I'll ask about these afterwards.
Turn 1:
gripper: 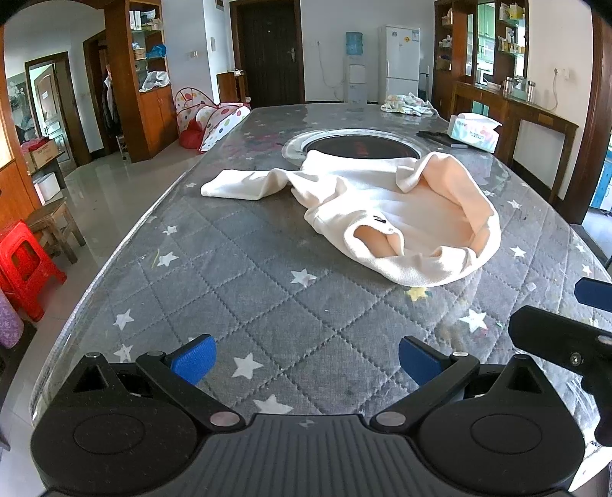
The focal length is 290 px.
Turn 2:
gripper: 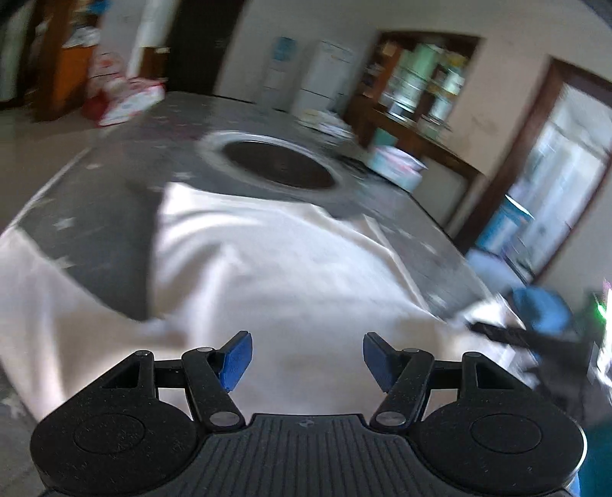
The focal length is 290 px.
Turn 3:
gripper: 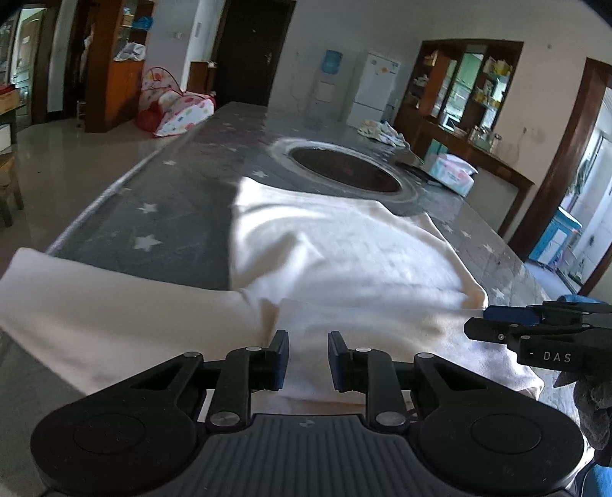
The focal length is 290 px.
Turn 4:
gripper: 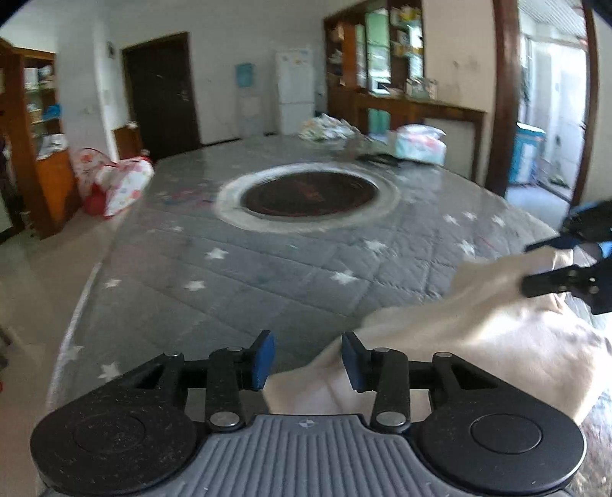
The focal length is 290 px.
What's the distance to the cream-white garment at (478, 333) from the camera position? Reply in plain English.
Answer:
The camera is 16.8 cm from the cream-white garment at (478, 333).
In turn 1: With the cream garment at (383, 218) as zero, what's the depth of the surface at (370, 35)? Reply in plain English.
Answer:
Depth difference is 277.2 cm.
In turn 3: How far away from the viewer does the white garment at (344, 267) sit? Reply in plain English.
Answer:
Estimated at 26.2 cm.
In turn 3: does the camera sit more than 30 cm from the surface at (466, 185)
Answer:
yes
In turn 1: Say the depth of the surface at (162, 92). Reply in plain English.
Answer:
Approximately 272.6 cm.
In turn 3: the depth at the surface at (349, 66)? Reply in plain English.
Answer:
Looks like 346.1 cm.
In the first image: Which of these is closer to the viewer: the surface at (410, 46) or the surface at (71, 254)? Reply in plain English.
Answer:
The surface at (71, 254) is closer.
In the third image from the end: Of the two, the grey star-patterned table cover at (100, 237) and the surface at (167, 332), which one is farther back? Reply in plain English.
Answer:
The farther one is the grey star-patterned table cover at (100, 237).
